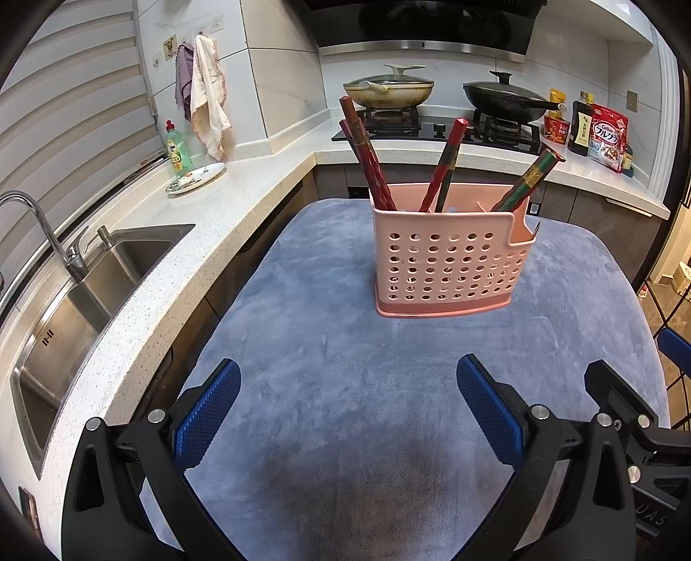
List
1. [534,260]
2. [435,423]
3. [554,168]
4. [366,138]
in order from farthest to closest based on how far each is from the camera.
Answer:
[554,168], [534,260], [435,423], [366,138]

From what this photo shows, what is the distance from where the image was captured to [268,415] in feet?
0.797

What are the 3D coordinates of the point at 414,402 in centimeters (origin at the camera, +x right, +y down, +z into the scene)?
(6.8, 12.3, 24.0)

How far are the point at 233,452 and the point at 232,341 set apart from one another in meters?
0.146

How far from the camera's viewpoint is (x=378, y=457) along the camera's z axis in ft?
0.669

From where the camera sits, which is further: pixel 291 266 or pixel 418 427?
pixel 291 266

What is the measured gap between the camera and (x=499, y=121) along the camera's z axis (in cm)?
70.5

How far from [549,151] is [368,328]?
270 millimetres

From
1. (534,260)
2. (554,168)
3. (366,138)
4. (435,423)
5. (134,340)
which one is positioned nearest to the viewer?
(366,138)

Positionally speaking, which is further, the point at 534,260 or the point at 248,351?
the point at 534,260

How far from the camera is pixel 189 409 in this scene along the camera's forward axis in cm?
7.0

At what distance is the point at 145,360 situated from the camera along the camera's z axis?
0.823 feet

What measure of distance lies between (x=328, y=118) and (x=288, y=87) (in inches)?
14.76

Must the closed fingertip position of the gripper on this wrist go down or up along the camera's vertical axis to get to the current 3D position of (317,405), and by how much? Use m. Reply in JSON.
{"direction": "down", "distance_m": 0.093}

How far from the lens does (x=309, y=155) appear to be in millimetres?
662

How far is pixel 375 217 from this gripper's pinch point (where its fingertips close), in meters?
0.141

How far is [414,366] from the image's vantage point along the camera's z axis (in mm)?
269

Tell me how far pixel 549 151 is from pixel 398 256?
17.9 cm

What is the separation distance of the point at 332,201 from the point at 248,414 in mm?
449

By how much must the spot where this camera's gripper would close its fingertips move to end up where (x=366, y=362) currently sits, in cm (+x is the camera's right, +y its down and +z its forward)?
(2.2, 5.5, 14.9)

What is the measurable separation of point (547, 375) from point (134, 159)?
1.187 m

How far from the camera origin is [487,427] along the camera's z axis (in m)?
0.076

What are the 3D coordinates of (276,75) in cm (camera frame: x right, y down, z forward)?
(-22.5, -65.8, 64.7)

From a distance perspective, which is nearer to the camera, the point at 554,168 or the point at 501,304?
the point at 501,304

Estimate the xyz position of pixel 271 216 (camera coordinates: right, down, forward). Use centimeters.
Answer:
(-15.6, -13.2, 52.5)

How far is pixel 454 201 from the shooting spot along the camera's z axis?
272 millimetres

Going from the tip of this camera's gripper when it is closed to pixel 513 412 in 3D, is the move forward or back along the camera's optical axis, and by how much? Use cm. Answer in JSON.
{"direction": "back", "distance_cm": 6.5}
